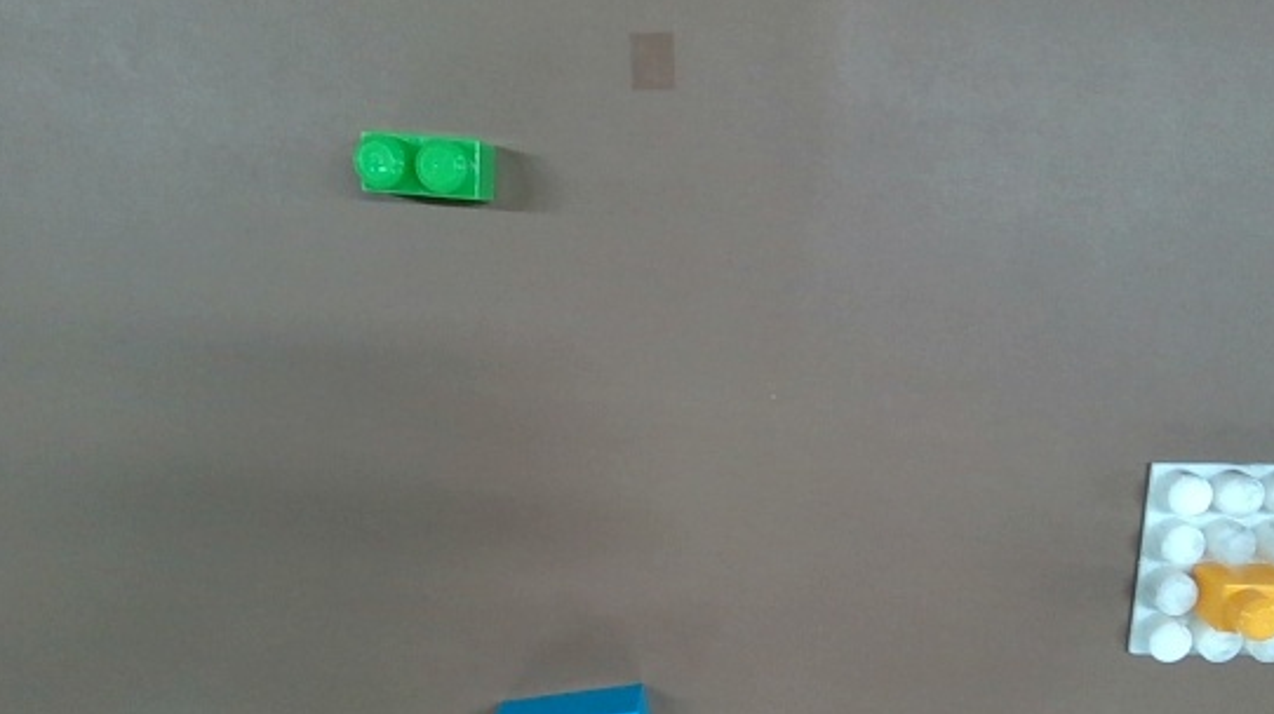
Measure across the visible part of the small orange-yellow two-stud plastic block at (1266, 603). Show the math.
Actual span ≈ 4.6 cm
Edges: (1265, 640), (1268, 565)
Span in the image = sqrt((1268 - 1265)^2 + (640 - 565)^2) = 75 px
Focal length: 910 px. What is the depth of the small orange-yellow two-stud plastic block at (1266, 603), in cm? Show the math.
Depth = focal length * actual span / span in the image = 910 * 4.6 / 75 = 55.8 cm
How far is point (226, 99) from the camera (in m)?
0.502
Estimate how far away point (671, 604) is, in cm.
58.2
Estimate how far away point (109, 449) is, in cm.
55.6
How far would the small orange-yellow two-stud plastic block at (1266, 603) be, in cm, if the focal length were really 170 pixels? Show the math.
Depth = focal length * actual span / span in the image = 170 * 4.6 / 75 = 10.4 cm
